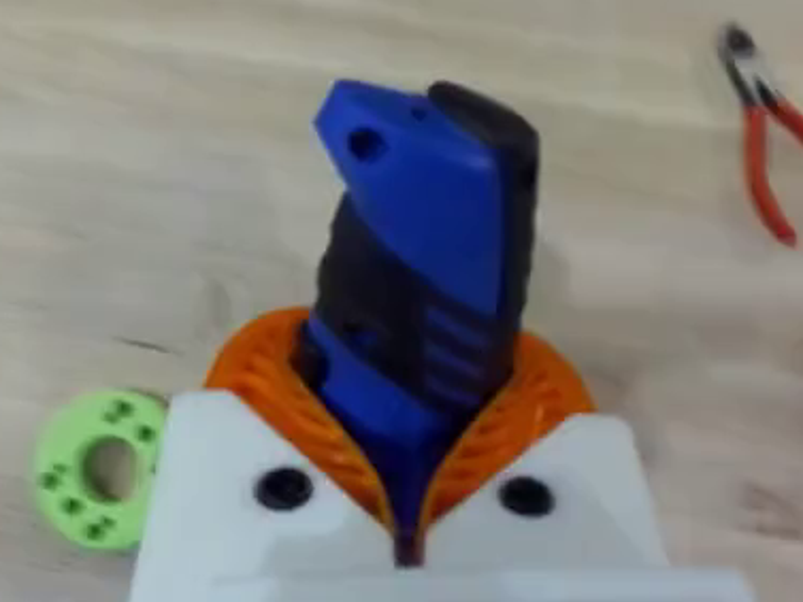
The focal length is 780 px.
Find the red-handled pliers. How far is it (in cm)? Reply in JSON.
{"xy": [763, 101], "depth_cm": 47.0}
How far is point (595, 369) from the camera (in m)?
0.459
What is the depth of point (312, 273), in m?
0.474
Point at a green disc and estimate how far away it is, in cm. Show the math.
Position in the image: (113, 417)
Edges: (78, 543), (109, 389)
Size in pixels = √((109 - 78)² + (543 - 389)²) = 157 px
True size ≈ 8.7 cm
Distance from the camera = focal length × true size / size in pixels = 780 × 8.7 / 157 = 43.2 cm
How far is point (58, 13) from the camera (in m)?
0.501
